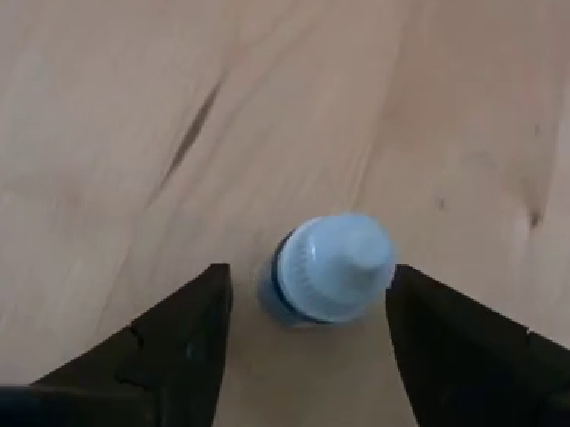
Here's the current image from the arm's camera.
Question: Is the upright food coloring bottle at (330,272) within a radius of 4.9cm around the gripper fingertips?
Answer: Yes

